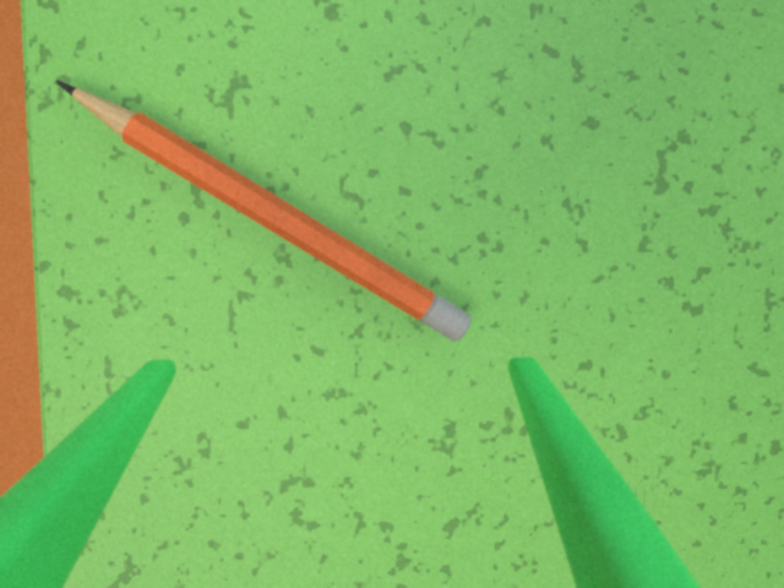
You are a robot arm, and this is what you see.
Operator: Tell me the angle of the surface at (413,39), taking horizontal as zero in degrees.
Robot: 0
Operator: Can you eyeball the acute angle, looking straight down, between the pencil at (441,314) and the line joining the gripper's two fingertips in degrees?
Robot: 32
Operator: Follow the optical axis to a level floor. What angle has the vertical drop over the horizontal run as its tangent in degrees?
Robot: 82
